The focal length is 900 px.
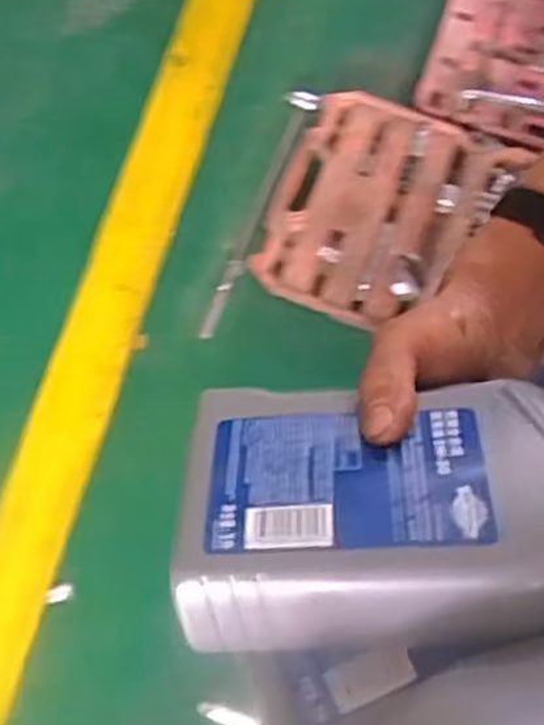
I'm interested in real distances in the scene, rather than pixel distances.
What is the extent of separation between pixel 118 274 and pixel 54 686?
62.6cm

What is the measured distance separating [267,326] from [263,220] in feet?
0.589

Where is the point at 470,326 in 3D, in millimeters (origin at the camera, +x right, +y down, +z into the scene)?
(99, -20, 451)

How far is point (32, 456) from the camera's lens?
4.571 feet

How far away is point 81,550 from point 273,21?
3.202 feet

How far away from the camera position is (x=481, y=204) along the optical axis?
147.8 cm

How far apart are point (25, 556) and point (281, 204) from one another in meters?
0.677

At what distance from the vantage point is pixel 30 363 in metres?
1.576

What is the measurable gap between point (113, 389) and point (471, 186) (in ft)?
2.218

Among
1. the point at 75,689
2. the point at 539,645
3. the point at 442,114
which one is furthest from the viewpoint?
the point at 442,114

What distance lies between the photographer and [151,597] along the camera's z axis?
1.423m

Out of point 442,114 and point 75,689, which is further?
point 442,114

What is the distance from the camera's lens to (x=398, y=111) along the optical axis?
151.8 cm

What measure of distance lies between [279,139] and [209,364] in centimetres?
41.1

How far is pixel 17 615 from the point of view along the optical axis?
139.0cm

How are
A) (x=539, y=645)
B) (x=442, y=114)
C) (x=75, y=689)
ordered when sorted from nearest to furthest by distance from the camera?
(x=539, y=645)
(x=75, y=689)
(x=442, y=114)

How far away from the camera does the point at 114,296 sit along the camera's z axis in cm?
151.5

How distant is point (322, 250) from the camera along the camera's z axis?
1.476 m

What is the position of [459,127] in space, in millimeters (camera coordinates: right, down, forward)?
(327, -410, 1518)

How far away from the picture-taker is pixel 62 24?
1.562 m

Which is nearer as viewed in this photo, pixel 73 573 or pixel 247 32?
pixel 73 573

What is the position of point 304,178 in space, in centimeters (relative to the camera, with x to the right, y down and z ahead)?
(5.5, -31.5, 149.6)
